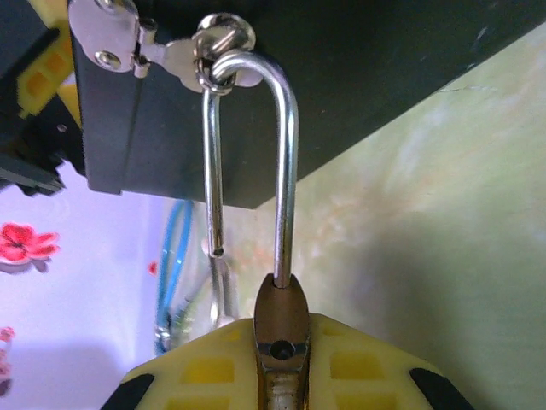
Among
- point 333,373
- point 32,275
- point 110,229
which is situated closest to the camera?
point 333,373

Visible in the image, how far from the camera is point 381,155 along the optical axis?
10.3cm

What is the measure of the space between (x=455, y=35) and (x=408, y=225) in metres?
0.05

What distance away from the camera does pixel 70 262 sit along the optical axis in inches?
22.91

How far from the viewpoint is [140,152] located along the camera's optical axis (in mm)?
124

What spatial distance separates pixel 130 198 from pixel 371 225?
65.2cm

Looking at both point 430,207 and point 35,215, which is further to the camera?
point 35,215

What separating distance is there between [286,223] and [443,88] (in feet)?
0.18

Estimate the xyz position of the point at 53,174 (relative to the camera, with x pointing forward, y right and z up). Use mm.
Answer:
(184, -124, 17)

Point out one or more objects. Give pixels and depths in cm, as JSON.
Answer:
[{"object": "padlock", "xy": [281, 329], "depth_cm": 7.4}]

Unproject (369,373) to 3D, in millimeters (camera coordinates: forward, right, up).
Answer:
(67, 19, -34)

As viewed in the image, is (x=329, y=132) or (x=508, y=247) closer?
(x=508, y=247)

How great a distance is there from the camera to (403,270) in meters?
0.09

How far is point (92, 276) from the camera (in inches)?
23.22

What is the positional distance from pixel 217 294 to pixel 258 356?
0.13 m

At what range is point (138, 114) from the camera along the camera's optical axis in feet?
0.33

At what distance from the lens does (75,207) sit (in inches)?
24.32

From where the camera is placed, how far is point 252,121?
0.11 m
